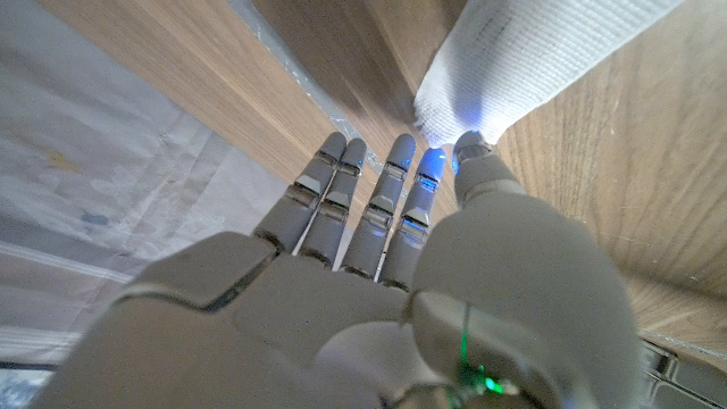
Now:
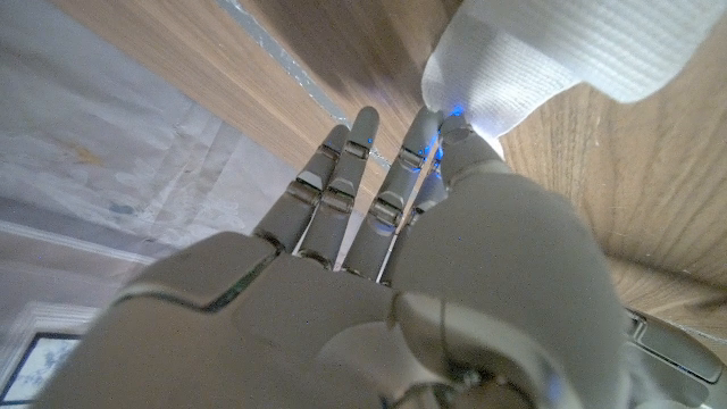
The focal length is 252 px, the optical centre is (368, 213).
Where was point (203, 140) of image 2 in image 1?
[191, 150]
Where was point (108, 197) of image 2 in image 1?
[80, 205]
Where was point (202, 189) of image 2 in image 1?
[187, 200]
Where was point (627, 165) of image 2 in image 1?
[643, 156]
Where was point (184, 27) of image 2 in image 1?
[177, 21]
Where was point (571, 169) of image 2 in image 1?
[582, 165]
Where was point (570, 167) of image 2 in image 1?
[581, 162]
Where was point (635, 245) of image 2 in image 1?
[642, 251]
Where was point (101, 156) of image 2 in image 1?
[76, 161]
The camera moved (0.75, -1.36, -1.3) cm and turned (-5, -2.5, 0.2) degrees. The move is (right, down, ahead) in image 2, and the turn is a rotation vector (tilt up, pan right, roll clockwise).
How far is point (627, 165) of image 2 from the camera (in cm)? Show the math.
Match in image 1: (643, 156)
Lens distortion: small
Without the rotation = (643, 156) rotated by (5, 2.5, -0.2) degrees = (676, 128)
Shift in x = 676 - 627 = 49 px
Pixels from centre = 676 - 368 = 308 px
Depth = (focal length * move right - pixels from centre * move ahead) / shift = (252 * 0.75 - 308 * (-1.3)) / 49 = (189 - (-400.4)) / 49 = 589.4 / 49 = 12.0 cm
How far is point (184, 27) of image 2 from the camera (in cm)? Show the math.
Match in image 1: (177, 21)
Lens distortion: small, but non-square pixels can throw off triangulation
Depth ≈ 18.2 cm
